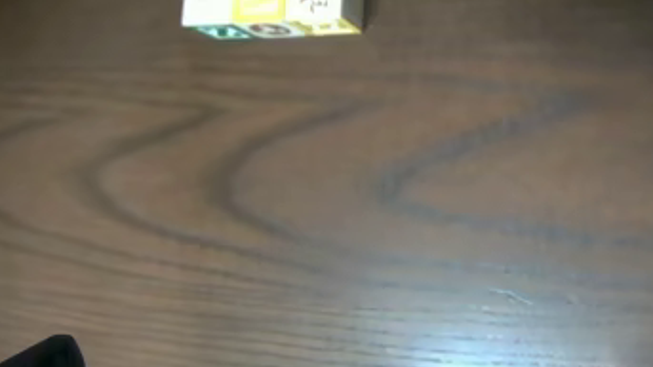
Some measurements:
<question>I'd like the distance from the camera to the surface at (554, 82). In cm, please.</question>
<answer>Approx. 27.1cm</answer>
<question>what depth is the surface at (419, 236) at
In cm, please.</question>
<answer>Approx. 29.5cm</answer>
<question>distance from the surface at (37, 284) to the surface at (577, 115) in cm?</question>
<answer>Approx. 33.2cm</answer>
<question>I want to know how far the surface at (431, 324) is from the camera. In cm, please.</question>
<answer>Approx. 29.2cm</answer>
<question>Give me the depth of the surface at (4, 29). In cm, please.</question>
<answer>Approx. 42.1cm</answer>
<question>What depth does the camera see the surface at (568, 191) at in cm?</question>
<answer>Approx. 26.7cm</answer>
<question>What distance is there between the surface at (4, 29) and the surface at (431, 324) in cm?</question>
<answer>Approx. 33.7cm</answer>
